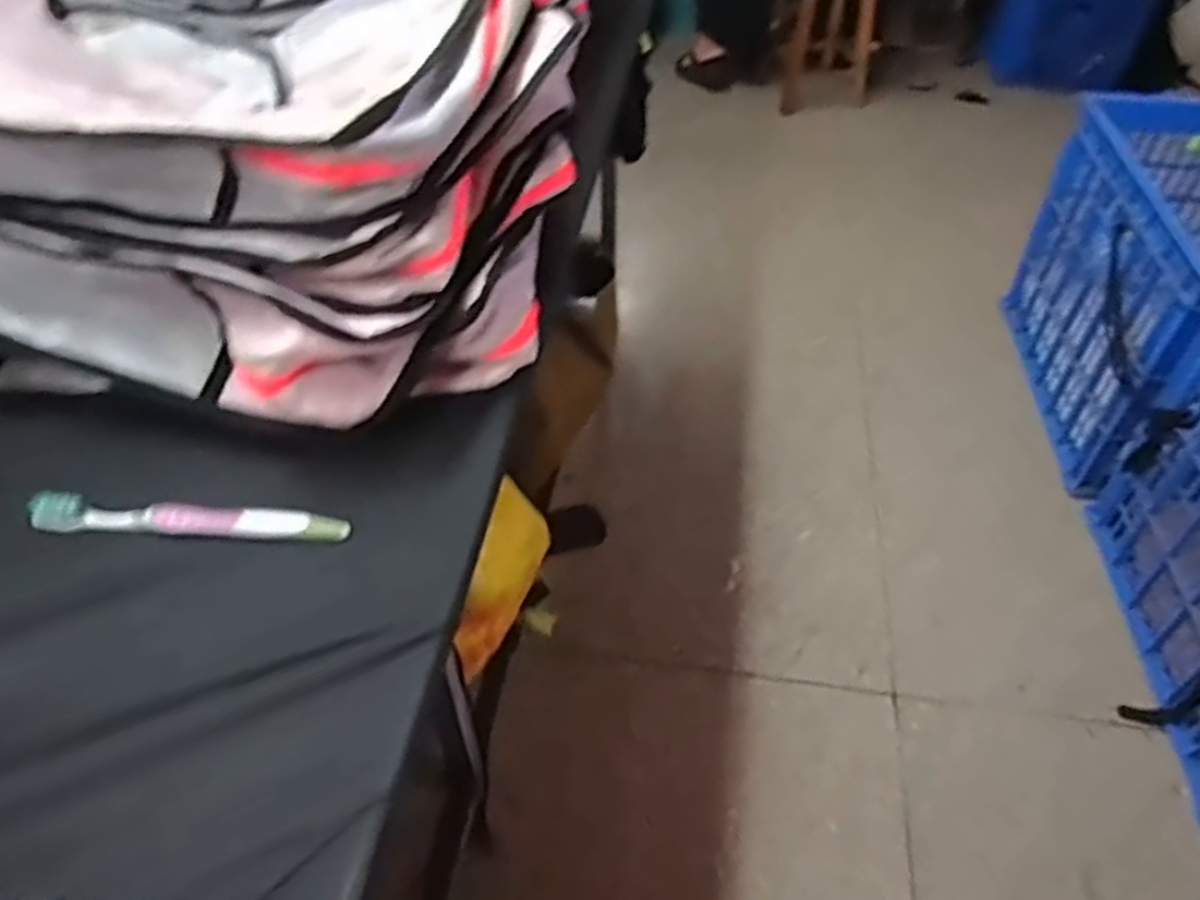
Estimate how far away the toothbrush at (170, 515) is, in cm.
49.5
